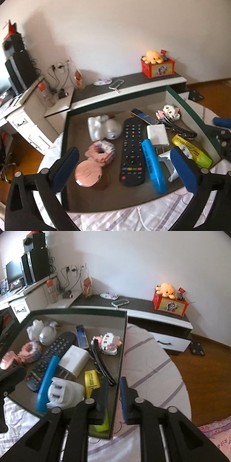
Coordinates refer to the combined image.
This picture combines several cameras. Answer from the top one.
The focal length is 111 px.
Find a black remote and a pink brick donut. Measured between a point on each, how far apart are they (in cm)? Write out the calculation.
Black remote: at (132, 151), depth ≈ 19.9 cm
Pink brick donut: at (101, 152), depth ≈ 20.6 cm
Offset in the image plane ≈ 6.0 cm
Depth offset = 20.6 - 19.9 = 0.7 cm
Distance = √(offset in the image plane² + depth offset²) = √(6.0² + 0.7²) = 6.0 cm
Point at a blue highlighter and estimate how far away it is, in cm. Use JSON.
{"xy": [153, 165], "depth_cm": 16.3}
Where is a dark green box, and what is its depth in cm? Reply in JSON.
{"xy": [185, 103], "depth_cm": 21.7}
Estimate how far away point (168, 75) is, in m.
1.06
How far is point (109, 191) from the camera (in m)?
0.16
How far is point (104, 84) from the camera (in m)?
1.09
